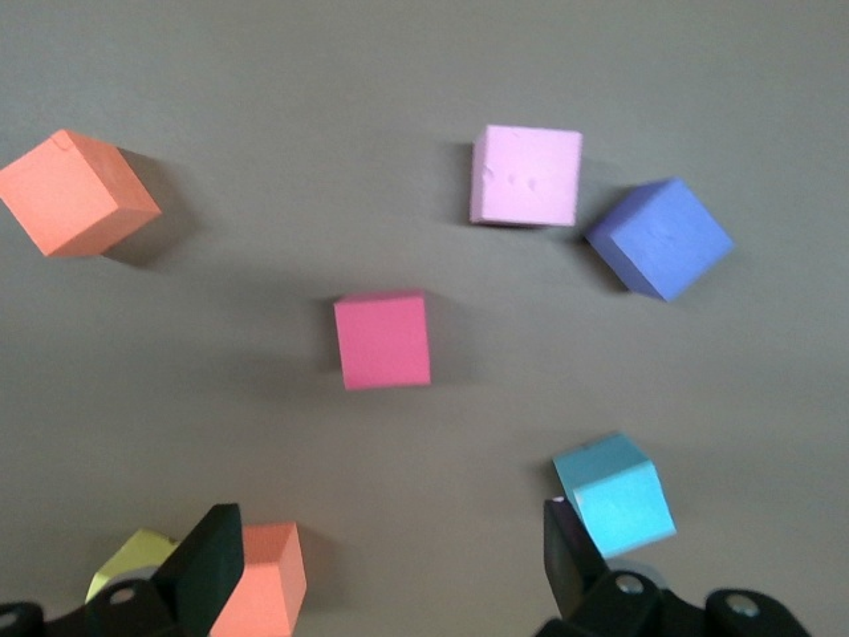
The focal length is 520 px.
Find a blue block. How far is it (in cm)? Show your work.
Position in the image: (610, 494)
Endpoints: (595, 443), (635, 548)
Size in the image = √((635 - 595)² + (548 - 443)²) = 112 px
Actual size ≈ 8.0 cm
Depth = focal length · actual size / size in the image = 520 · 8.0 / 112 = 37.1 cm
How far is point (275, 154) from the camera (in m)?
0.383
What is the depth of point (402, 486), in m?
0.424
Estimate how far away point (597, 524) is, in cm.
36.9
